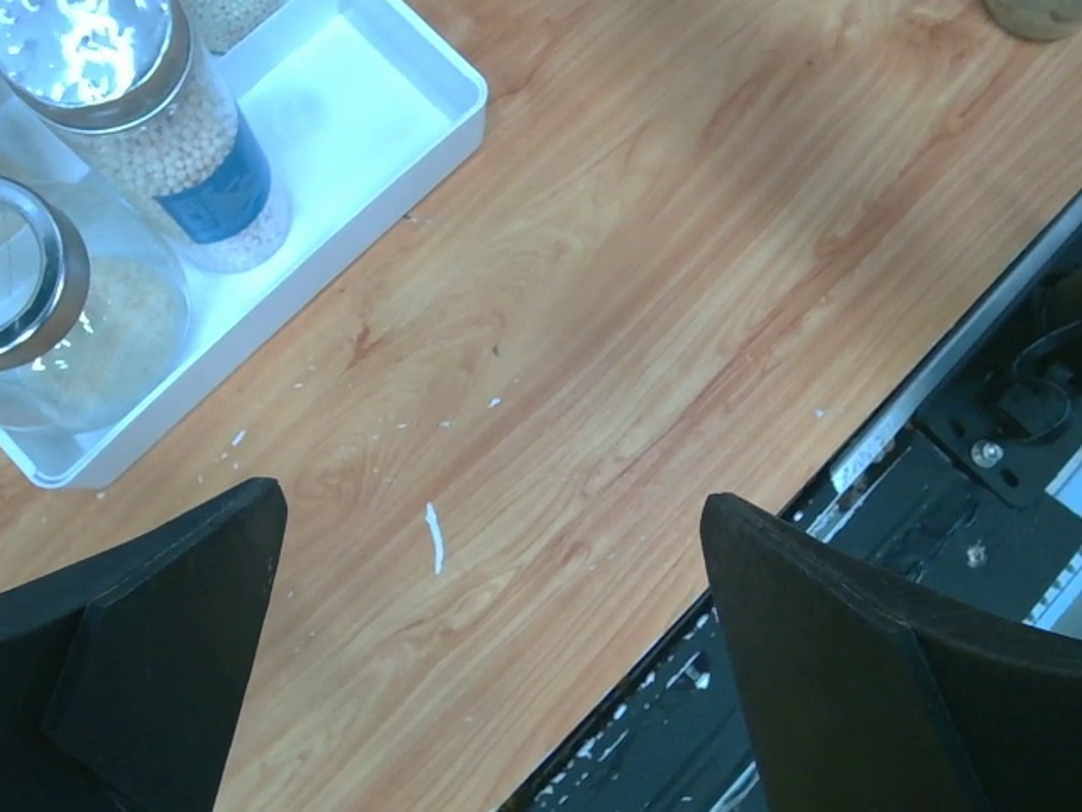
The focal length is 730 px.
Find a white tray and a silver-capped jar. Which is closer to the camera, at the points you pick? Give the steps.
White tray: pixel (357, 92), depth ≈ 37.7 cm
Silver-capped jar: pixel (103, 63), depth ≈ 21.5 cm
Depths: 21.5 < 37.7
Answer: silver-capped jar
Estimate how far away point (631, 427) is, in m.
0.363
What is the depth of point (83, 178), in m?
0.352
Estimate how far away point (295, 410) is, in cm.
35.7
